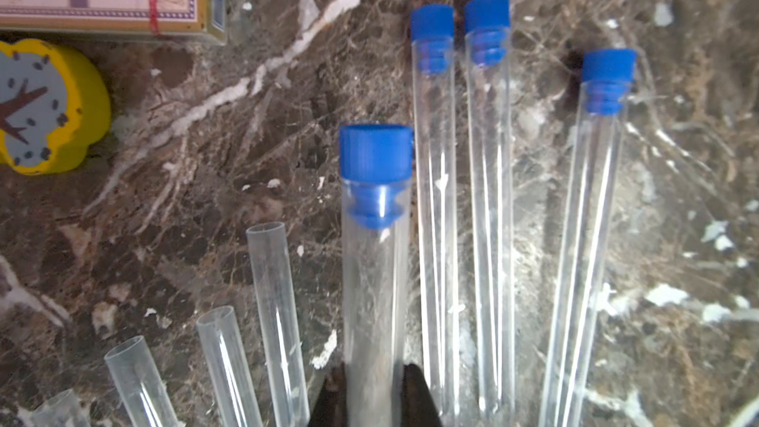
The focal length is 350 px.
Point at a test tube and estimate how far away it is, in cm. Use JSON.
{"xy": [606, 78], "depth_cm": 12.2}
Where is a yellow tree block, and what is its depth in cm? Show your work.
Location: (35, 115)
Opposite edges: (16, 170), (44, 42)
Apparent span = √((44 − 16)² + (170 − 42)²) = 131 px
Real span ≈ 4.9 cm
Depth = focal length × real span ÷ apparent span = 350 × 4.9 ÷ 131 = 13.1 cm
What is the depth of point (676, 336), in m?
0.145
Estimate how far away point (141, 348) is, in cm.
15.5
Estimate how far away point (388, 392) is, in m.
0.087
